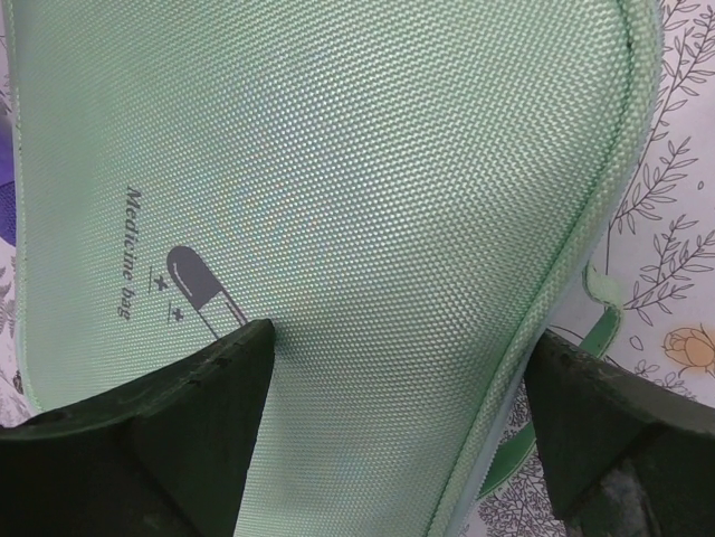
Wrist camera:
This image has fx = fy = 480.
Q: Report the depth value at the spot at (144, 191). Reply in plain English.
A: The camera is separated from the spot at (144, 191) by 171 millimeters.
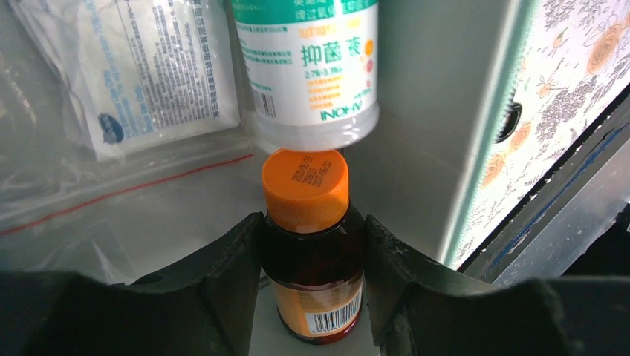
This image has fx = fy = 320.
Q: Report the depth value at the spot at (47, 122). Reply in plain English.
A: The camera is separated from the spot at (47, 122) by 84 millimeters.
